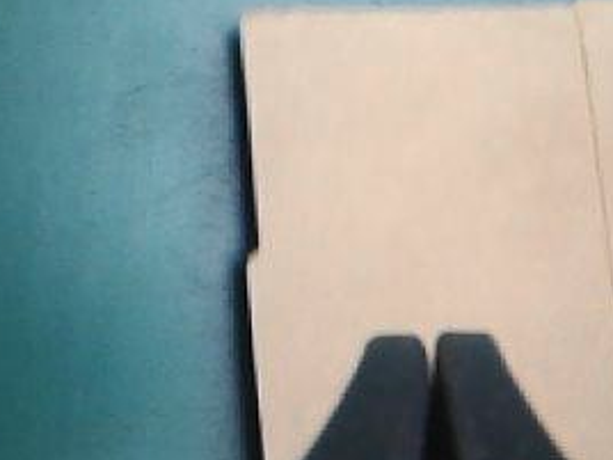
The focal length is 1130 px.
Operator: In the actual world, the spot at pixel column 312, row 186 is how far from the spot at pixel column 92, row 417?
1. 0.078m
2. 0.149m
Robot: 1.
Operator: What's the range from the camera to the spot at pixel column 92, row 417?
1. 0.443m
2. 0.122m
3. 0.187m
4. 0.288m
Robot: 4.
Operator: Checking: how far is the spot at pixel column 97, row 74 from my camera right now?
1. 0.641m
2. 0.953m
3. 0.290m
4. 0.432m
Robot: 3.
Operator: For this image, determine the depth of the spot at pixel column 408, row 328.
1. 0.144m
2. 0.303m
Robot: 2.
Operator: What depth does the camera see the spot at pixel column 35, row 5 at?
1. 0.072m
2. 0.144m
3. 0.288m
Robot: 3.
Operator: How far away does the spot at pixel column 312, row 186 sit from the point where this was shot?
1. 0.041m
2. 0.155m
3. 0.300m
4. 0.080m
Robot: 3.
Operator: Find the distance between the spot at pixel column 486, row 236 and the camera.
1. 0.309m
2. 0.998m
3. 0.556m
4. 0.172m
Robot: 1.
Operator: how far away is the spot at pixel column 595, row 326 from the camera in this shot
1. 0.048m
2. 0.090m
3. 0.315m
4. 0.169m
Robot: 3.
